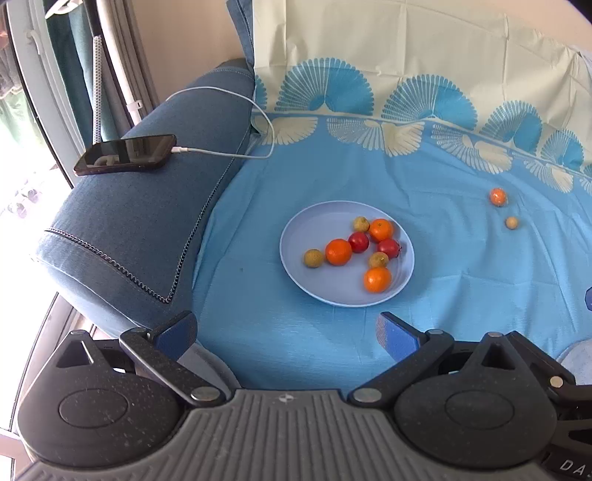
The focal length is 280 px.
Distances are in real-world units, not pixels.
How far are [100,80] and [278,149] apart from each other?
55.0cm

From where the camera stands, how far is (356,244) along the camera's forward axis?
1.313 ft

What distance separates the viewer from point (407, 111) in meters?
0.631

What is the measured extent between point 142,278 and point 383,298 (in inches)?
11.94

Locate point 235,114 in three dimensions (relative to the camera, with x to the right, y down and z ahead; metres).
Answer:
(-0.116, -0.290, 0.544)

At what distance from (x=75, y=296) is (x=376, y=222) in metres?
0.439

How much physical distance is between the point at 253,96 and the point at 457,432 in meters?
0.756

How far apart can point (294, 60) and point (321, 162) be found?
30.7cm

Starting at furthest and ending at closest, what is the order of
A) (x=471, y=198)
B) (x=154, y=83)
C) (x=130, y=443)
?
(x=154, y=83) → (x=471, y=198) → (x=130, y=443)

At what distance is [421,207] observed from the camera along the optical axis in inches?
18.73

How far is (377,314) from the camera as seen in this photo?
34.8 centimetres

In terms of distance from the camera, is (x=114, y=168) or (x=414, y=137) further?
(x=414, y=137)

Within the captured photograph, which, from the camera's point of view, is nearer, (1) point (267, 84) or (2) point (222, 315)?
(2) point (222, 315)

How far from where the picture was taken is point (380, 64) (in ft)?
1.873

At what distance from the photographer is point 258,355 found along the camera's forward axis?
1.062 feet

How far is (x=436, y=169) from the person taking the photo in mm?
544

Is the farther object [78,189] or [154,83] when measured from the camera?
[154,83]

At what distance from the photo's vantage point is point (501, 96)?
0.509 meters

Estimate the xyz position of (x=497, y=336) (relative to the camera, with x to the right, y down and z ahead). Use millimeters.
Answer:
(80, 34, 79)

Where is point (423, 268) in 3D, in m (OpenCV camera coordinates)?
(0.206, 0.031, 0.387)

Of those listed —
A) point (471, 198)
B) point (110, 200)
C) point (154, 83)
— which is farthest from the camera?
point (154, 83)

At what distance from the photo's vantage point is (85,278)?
0.757 ft

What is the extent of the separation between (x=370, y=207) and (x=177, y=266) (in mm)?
316
